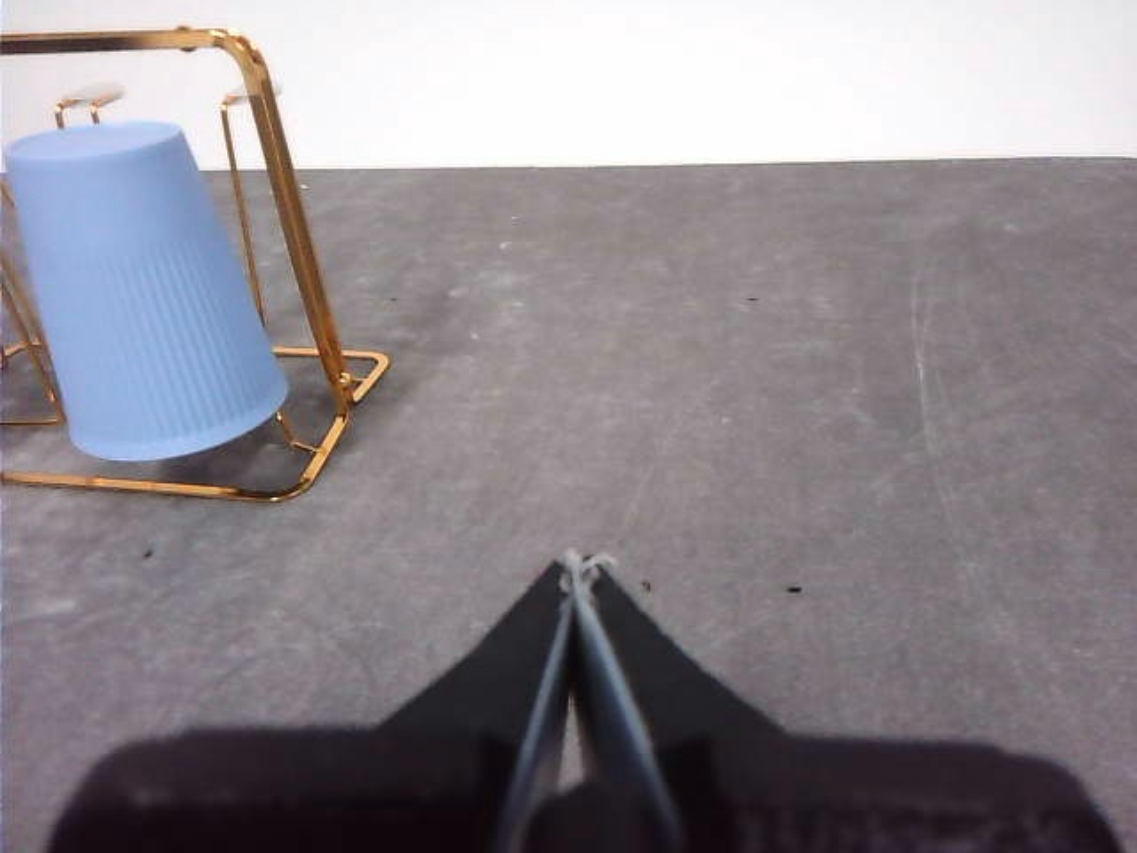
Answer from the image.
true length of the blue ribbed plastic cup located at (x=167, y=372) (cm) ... 11.8
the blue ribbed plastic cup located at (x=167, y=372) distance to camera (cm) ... 28.8
